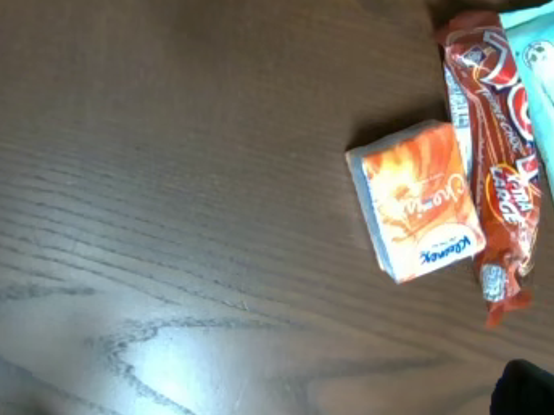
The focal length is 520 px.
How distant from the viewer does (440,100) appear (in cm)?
29.0

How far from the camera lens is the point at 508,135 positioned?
0.862 feet

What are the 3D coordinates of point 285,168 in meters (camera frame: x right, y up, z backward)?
(0.004, 0.021, -0.284)

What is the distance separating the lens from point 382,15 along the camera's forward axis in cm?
27.4

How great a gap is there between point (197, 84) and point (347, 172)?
94 millimetres

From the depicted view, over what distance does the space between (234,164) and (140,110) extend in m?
0.056

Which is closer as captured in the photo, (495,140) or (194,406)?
(495,140)

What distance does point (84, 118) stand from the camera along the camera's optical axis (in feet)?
0.852

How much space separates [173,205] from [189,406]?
0.122m

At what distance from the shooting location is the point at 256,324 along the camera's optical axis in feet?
0.990

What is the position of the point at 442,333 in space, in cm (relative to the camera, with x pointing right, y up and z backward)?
(9.9, -7.7, -32.4)

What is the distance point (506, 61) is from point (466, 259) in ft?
0.385

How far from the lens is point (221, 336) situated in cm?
30.0

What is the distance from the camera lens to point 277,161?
282 millimetres

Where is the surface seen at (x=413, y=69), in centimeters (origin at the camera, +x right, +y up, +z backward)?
(7.2, 7.4, -28.4)

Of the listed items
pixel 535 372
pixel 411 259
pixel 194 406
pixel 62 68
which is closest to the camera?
pixel 535 372

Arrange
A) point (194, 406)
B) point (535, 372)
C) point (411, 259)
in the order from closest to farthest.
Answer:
point (535, 372), point (411, 259), point (194, 406)

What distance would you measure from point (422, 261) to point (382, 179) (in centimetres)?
5.1

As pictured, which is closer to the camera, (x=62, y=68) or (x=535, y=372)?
(x=535, y=372)

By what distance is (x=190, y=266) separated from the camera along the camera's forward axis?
11.30 inches

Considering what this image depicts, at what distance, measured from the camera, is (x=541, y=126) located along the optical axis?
0.272 metres

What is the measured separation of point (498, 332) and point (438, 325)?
4.0cm

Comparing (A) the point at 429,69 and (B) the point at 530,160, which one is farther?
(A) the point at 429,69
